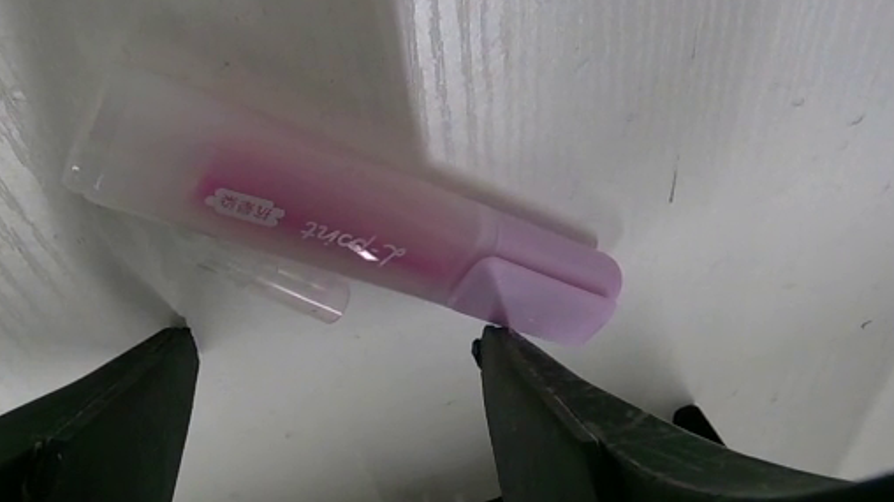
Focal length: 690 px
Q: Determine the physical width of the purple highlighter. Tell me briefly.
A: 21 millimeters wide.
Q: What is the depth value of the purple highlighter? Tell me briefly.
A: Roughly 111 millimeters.
